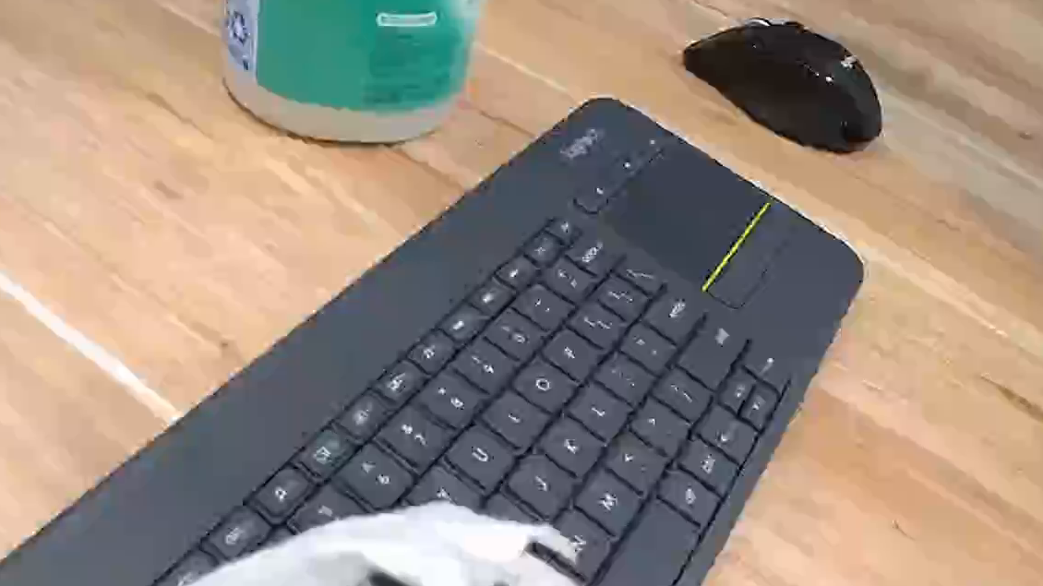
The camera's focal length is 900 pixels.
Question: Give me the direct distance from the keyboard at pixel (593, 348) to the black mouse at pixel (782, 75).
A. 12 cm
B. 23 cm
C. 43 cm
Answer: B. 23 cm

